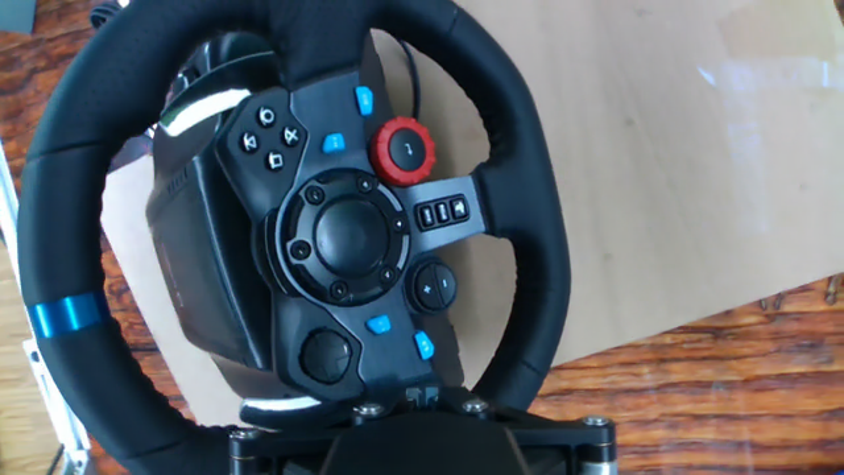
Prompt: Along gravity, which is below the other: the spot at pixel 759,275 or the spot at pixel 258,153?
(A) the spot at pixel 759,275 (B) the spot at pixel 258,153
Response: (A) the spot at pixel 759,275

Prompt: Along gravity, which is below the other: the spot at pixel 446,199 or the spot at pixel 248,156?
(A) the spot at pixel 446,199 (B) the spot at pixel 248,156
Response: (A) the spot at pixel 446,199

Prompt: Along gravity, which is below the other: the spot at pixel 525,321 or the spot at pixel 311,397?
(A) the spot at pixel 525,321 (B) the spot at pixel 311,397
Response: (A) the spot at pixel 525,321

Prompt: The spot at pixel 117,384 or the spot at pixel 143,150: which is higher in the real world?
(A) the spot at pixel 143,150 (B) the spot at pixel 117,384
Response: (B) the spot at pixel 117,384

